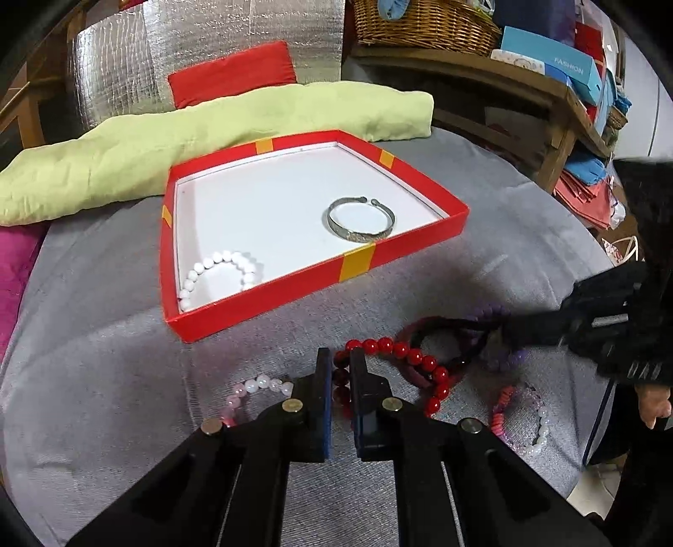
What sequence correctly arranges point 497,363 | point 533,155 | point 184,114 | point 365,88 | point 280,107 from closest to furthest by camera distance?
point 497,363 < point 184,114 < point 280,107 < point 365,88 < point 533,155

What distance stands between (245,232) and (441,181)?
0.889 ft

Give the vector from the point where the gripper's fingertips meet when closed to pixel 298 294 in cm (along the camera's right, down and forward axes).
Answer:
(-2.6, -3.1, 4.6)

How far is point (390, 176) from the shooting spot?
0.29 m

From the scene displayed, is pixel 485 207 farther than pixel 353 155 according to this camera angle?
No

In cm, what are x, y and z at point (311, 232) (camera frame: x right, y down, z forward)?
(-2.1, -4.9, 22.2)

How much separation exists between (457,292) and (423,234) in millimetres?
54

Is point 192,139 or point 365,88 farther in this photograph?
point 365,88

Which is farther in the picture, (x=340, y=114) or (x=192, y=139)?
(x=340, y=114)

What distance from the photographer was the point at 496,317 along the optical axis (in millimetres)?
163

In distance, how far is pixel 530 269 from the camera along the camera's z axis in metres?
0.21

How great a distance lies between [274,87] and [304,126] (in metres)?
0.14

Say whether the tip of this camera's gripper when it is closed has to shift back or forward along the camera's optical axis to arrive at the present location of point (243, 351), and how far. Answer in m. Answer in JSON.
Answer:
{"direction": "forward", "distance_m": 0.023}

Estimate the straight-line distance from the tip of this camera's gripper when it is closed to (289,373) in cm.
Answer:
3.4

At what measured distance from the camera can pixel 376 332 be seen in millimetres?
163

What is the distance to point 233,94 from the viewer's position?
0.58 metres

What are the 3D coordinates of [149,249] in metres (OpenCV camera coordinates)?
(-0.196, -0.041, 0.217)

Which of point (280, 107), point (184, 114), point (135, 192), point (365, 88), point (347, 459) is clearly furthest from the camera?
point (365, 88)

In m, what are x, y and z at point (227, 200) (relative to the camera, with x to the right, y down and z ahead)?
(-0.120, -0.097, 0.257)

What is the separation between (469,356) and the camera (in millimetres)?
147

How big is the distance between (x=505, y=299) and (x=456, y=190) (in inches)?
7.52

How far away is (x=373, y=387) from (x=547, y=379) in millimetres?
153

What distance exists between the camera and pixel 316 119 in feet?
1.18

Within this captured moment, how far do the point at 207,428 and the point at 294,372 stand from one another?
81 millimetres

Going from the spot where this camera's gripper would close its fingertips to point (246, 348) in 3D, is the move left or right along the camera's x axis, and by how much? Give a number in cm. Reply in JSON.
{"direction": "left", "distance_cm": 5.7}

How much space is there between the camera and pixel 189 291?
0.17m

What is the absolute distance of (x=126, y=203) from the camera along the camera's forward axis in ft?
0.90
